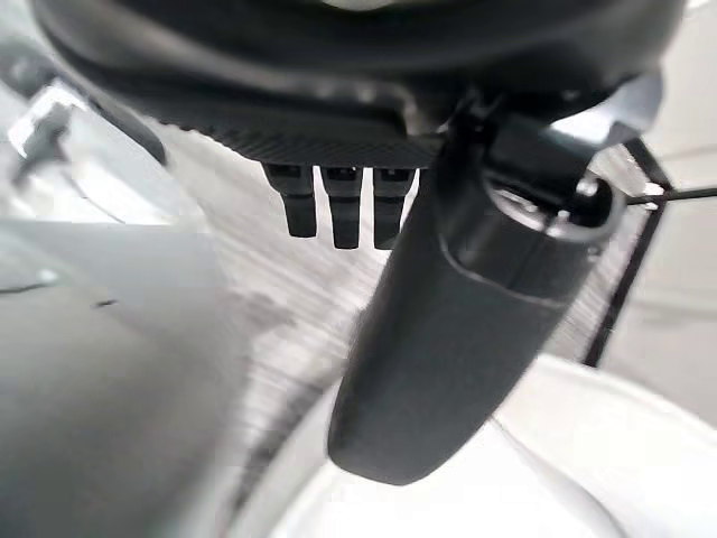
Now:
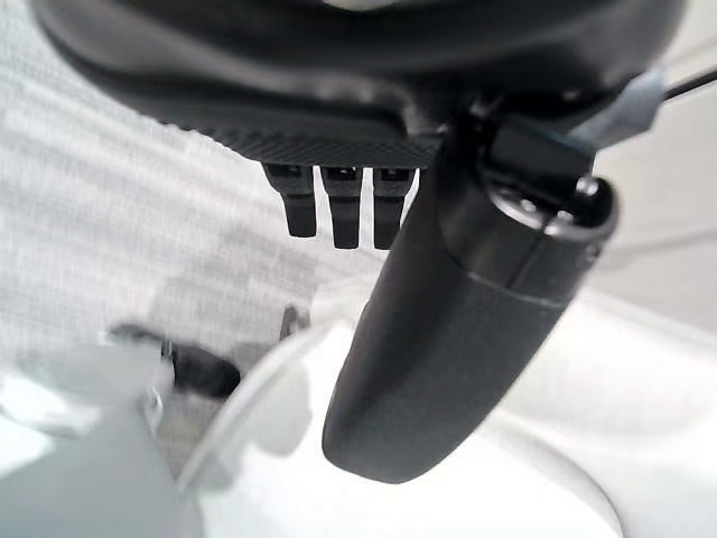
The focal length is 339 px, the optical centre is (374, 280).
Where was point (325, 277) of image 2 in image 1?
hidden
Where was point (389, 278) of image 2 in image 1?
on the gripper
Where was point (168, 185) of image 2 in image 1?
hidden
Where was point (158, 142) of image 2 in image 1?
hidden
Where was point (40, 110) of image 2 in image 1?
hidden
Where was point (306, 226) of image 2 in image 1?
on the gripper
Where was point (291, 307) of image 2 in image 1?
hidden
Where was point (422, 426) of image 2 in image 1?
on the gripper
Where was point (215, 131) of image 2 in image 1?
on the gripper
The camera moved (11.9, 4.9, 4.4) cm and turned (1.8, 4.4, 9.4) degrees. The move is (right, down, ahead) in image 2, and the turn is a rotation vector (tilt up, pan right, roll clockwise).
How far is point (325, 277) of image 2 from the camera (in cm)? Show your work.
Same point in image 1: hidden, so can't triangulate
Depth by eye ≈ 69.9 cm
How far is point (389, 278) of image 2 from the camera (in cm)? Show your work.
Same point in image 1: it moves with the camera, so can't triangulate
Depth by eye ≈ 6.2 cm
